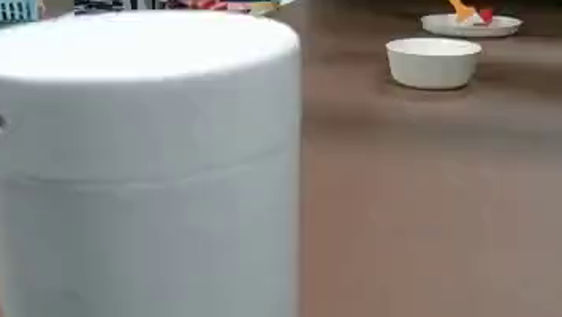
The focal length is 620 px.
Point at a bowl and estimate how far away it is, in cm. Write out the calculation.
Pixel: (423, 62)
Endpoints: (390, 64), (475, 64)
Apparent span = 475 - 390 = 85 px
Actual span ≈ 10.3 cm
Distance from the camera = focal length × actual span / apparent span = 620 × 10.3 / 85 = 75.1 cm
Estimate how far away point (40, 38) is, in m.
0.108
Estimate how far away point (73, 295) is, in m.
0.097
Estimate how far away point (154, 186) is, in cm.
9.0
